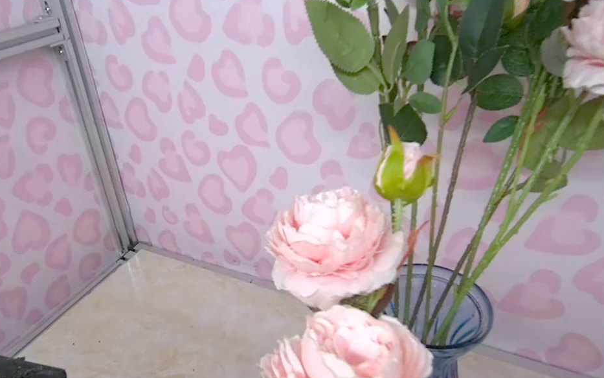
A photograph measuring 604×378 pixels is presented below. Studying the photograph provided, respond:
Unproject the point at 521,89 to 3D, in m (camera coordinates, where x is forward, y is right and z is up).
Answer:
(0.403, 0.179, 0.073)

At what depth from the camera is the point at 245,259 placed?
2.552 feet

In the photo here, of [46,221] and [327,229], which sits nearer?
[327,229]

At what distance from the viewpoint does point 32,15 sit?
671 millimetres

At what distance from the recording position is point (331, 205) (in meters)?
0.226

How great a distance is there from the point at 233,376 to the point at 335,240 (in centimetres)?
43.5

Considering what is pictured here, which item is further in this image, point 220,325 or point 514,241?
point 220,325

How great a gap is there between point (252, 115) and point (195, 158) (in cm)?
14.2

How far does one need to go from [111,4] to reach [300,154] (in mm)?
364

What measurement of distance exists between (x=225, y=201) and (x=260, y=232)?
0.078m

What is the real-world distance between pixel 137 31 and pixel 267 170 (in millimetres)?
282

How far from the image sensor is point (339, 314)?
7.54 inches

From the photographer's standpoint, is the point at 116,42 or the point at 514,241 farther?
the point at 116,42

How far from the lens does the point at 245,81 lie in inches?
24.99

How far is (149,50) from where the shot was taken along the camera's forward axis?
0.681 metres

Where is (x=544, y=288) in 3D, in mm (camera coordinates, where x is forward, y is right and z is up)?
(574, 297, -120)

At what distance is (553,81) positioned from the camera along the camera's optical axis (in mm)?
376

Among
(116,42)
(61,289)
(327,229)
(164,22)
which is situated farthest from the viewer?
(61,289)

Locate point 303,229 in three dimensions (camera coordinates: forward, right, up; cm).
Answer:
(22.3, 0.0, -2.1)

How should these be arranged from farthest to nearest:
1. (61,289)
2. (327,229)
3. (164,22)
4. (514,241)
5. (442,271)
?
(61,289) → (164,22) → (514,241) → (442,271) → (327,229)

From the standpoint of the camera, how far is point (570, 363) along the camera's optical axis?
598 mm

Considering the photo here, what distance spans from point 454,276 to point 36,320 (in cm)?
72.0

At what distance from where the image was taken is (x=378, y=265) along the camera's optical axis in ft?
0.733
